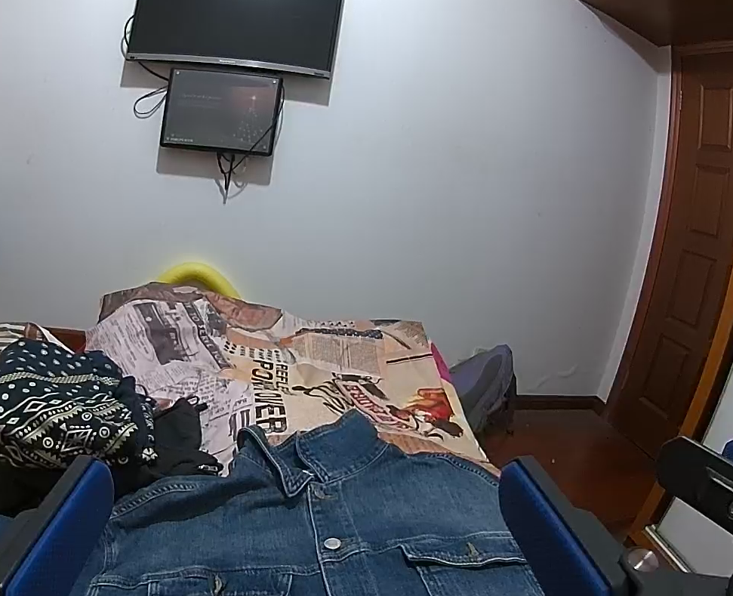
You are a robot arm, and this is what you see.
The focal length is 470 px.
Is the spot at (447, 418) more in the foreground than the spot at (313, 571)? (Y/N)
N
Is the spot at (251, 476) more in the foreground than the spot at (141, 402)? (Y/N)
Y
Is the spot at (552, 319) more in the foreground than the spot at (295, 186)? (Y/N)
N
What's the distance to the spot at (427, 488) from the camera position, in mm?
518
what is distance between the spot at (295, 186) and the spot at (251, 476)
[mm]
1340
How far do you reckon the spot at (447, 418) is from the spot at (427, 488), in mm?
374
